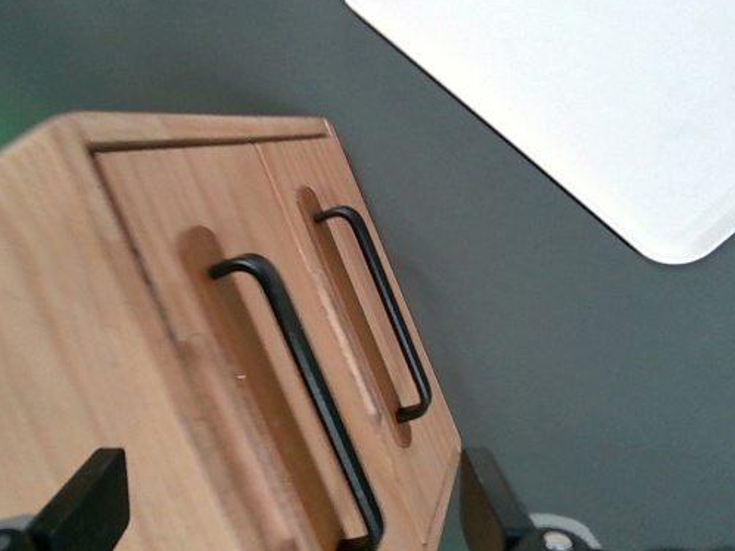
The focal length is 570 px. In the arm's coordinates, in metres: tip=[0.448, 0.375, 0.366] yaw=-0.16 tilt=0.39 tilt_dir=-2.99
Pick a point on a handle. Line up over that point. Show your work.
Handle: at (354, 550)
Going straight down, the gripper lands at: (473, 223)
Error right in the image ~ -0.020 m
Error up in the image ~ -0.129 m
Image right, in the arm's axes = (cos(yaw), sin(yaw)) = (cos(-0.16), sin(-0.16)) = (0.987, -0.159)
Image up, in the arm's axes = (-sin(yaw), cos(yaw)) = (0.159, 0.987)
Move = error right * image right + error up * image up = -0.020 * (0.987, -0.159) + (-0.129) * (0.159, 0.987) = (-0.040, -0.124) m
Target = tip + move = (0.448, 0.375) + (-0.040, -0.124) = (0.408, 0.251) m
Distance to move = sqrt((-0.040)**2 + (-0.124)**2) = 0.130 m
Lined up already (within 0.02 m)? 0.130 >= 0.02, so no
